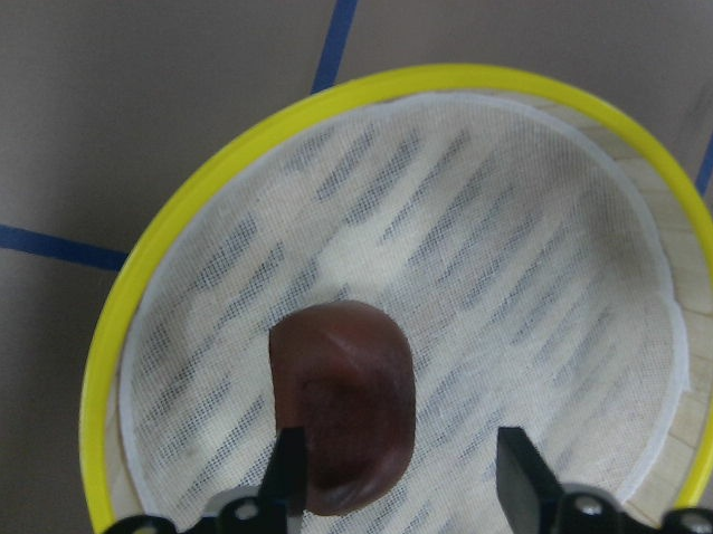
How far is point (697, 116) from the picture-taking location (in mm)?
311

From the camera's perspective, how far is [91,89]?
23.2cm

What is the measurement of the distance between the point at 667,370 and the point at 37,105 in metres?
0.292

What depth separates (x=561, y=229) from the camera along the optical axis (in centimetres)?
20.1

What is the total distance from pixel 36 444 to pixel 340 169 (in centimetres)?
20.8

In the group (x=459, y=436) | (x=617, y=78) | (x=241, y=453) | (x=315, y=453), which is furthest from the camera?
(x=617, y=78)

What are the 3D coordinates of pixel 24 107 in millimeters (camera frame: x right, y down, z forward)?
(-146, -70, 227)

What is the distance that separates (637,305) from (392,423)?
121mm

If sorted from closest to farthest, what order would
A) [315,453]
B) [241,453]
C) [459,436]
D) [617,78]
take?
1. [315,453]
2. [241,453]
3. [459,436]
4. [617,78]

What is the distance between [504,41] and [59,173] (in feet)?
0.755

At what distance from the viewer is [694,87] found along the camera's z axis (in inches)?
12.06

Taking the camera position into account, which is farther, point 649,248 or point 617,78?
point 617,78

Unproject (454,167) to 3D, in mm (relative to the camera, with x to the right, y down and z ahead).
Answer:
(35, -36, 186)

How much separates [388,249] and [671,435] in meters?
0.141

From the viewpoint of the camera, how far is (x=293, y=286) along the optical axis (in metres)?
0.182

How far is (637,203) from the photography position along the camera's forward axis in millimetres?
193

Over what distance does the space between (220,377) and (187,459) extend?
3.1cm

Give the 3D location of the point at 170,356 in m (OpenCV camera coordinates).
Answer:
(-0.062, 0.030, 0.172)

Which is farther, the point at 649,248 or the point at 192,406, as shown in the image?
the point at 649,248

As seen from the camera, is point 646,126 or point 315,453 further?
point 646,126

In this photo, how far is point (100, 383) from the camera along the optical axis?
147 mm

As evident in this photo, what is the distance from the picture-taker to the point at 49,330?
24.6 cm

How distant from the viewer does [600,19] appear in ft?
0.933
